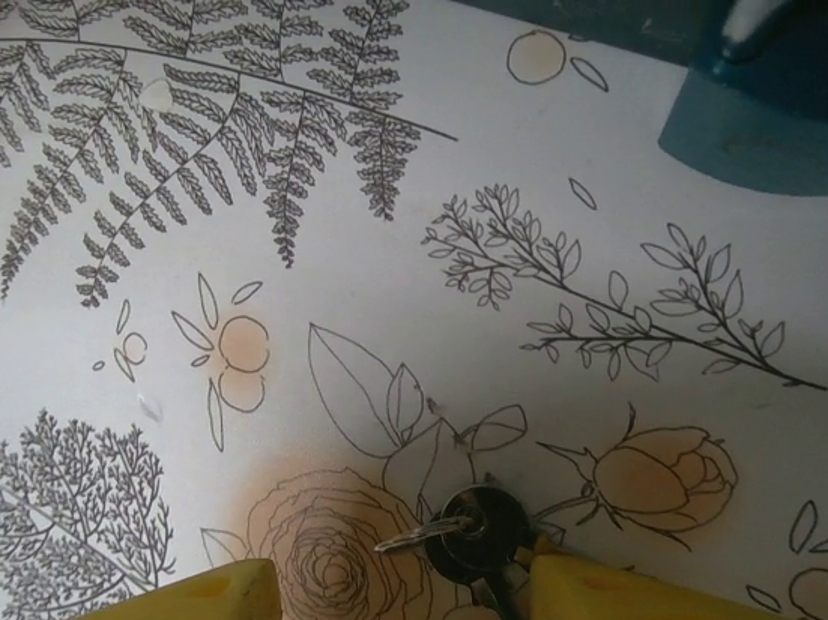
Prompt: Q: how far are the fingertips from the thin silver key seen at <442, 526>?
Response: 1 cm

